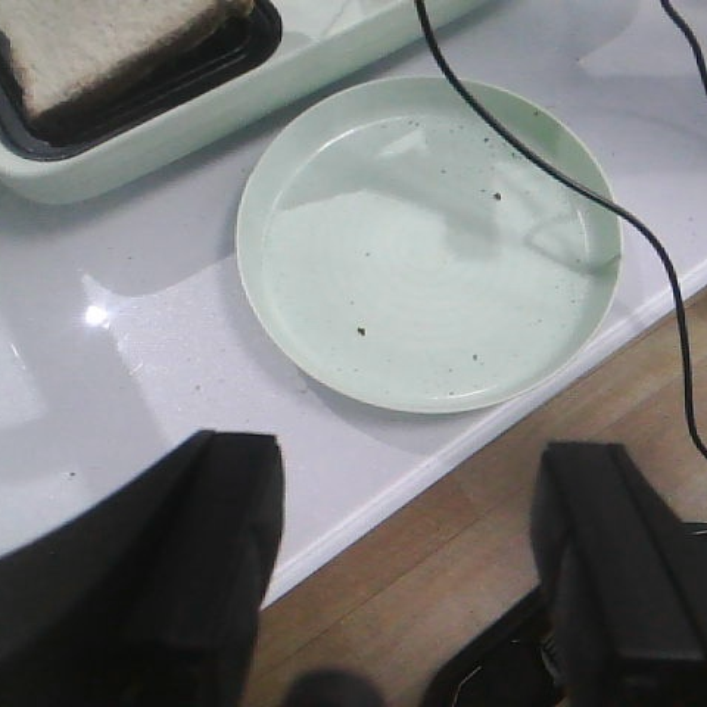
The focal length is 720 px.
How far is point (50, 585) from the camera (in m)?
0.071
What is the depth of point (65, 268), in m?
0.358
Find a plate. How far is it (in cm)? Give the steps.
Location: (421, 271)
Endpoints: (272, 145), (556, 372)
Size in the image = sqrt((556 - 272)^2 + (372 - 145)^2) = 364 px
Actual size ≈ 18.0 cm
Depth = focal length * actual size / size in the image = 720 * 18.0 / 364 = 35.6 cm
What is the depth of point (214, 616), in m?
0.077
